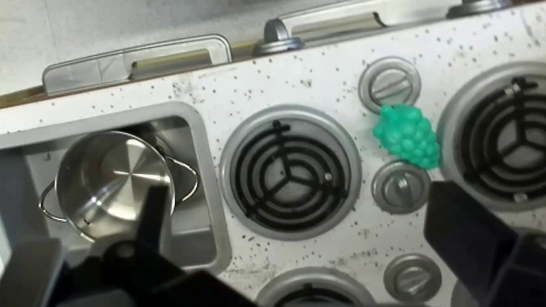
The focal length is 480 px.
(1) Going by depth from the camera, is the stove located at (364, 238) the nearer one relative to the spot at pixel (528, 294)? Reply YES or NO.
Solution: NO
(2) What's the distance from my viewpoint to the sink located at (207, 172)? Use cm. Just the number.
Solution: 46.1
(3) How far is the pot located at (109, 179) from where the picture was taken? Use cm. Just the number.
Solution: 49.2
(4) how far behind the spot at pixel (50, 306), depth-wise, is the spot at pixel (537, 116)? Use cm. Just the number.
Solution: 33.5
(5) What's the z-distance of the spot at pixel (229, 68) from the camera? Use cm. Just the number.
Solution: 43.7
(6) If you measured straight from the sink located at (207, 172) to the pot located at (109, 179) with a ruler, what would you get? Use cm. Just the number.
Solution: 11.6
